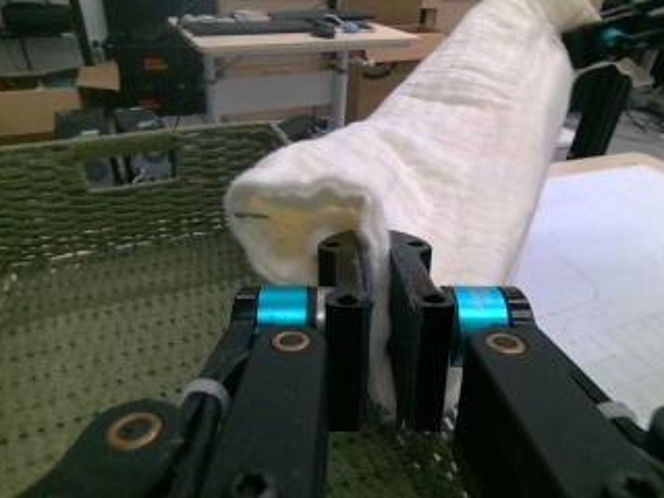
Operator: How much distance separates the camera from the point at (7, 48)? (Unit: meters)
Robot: 2.501 m
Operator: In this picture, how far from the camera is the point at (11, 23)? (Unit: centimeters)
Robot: 226.5 cm
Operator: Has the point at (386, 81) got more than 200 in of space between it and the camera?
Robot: no
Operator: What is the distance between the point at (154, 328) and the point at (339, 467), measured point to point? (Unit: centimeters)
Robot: 18.2 cm
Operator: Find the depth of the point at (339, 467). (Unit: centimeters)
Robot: 26.8 cm
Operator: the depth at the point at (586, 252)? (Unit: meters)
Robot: 0.484 m
